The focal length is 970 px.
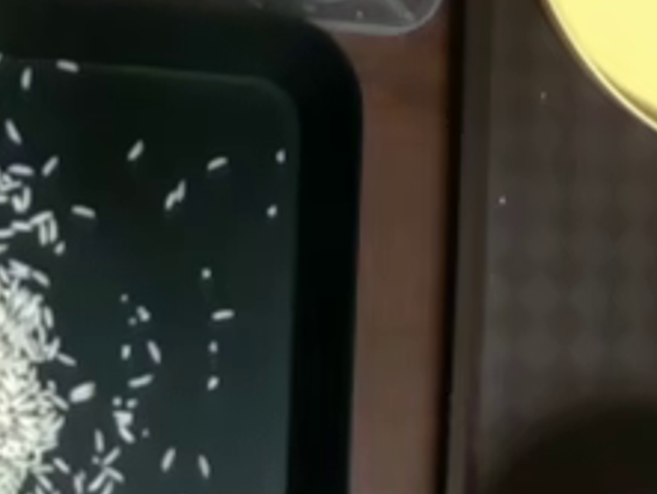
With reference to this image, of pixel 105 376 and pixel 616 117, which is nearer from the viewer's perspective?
pixel 105 376

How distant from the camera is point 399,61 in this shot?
0.316m

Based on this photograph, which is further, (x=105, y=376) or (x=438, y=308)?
(x=438, y=308)

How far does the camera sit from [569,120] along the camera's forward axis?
328 millimetres

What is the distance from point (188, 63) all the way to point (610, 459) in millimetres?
190

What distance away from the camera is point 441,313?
1.034ft

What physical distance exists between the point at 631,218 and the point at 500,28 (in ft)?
0.262

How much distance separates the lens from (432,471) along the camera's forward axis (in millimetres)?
312

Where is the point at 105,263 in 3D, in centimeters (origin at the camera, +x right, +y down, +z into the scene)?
(-6.7, 0.4, 29.4)

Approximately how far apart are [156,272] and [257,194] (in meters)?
0.039

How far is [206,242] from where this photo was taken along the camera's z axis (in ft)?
0.986

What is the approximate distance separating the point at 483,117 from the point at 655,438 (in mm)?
123

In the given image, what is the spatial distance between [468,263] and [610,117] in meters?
0.074

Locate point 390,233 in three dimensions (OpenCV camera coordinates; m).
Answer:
(0.020, -0.005, 0.313)

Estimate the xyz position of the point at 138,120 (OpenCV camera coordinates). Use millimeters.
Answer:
(-58, -39, 298)

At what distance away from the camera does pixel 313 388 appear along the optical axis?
30.3 centimetres

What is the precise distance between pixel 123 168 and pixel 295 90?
0.193ft

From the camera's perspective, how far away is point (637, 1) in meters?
0.334

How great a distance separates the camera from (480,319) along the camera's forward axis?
317mm

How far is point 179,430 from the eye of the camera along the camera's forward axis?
296 mm
